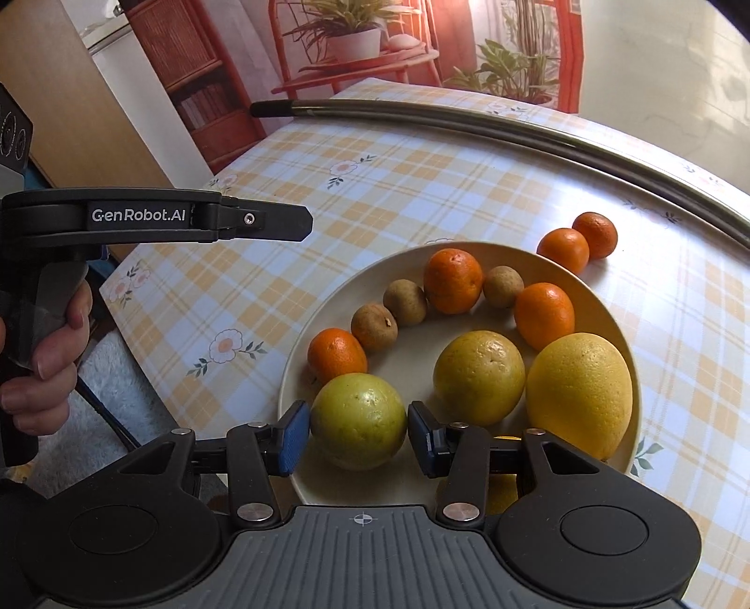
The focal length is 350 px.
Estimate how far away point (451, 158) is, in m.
0.321
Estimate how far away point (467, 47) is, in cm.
69.4
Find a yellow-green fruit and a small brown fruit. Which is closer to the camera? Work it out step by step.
Yellow-green fruit: pixel (579, 389), depth ≈ 12.6 cm
Small brown fruit: pixel (404, 299), depth ≈ 20.5 cm
Compare the depths: 12.6 < 20.5
Closer to the camera: yellow-green fruit
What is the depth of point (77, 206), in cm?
7.6
